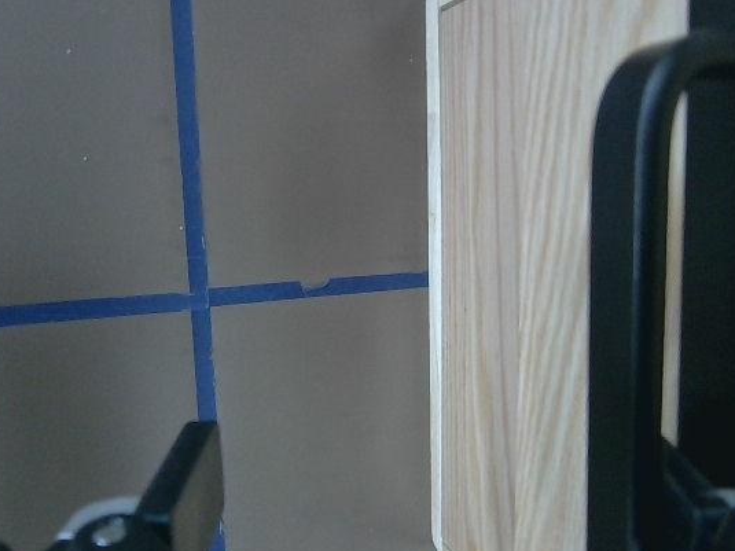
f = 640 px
Work out which of the surface at 521,289 and the surface at 730,473 is closer to the camera. the surface at 730,473
Work out which of the surface at 513,248 and the surface at 311,105 is closer to the camera. the surface at 513,248
Let me know the depth of the surface at 205,6. Use cm. Roughly is fine. Write numbers in words. thirty-one centimetres
How far off is the surface at 43,220 from whoever took this picture? Use cm. Roughly is fine. Write numbers in words. thirty centimetres
For this image, is the surface at 165,118 less than 65 centimetres away from the camera? Yes or no? yes
